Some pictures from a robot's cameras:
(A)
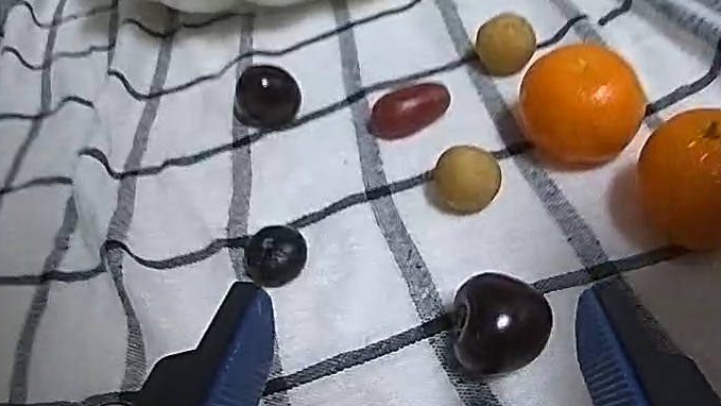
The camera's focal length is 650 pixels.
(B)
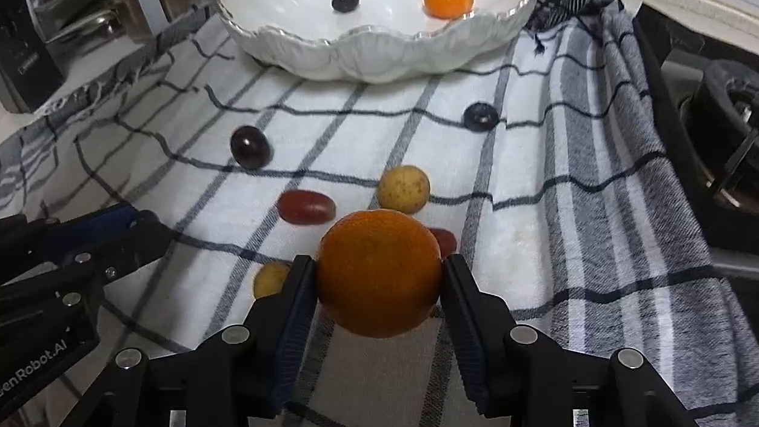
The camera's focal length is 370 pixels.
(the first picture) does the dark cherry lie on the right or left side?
Right
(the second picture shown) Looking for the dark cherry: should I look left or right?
Left
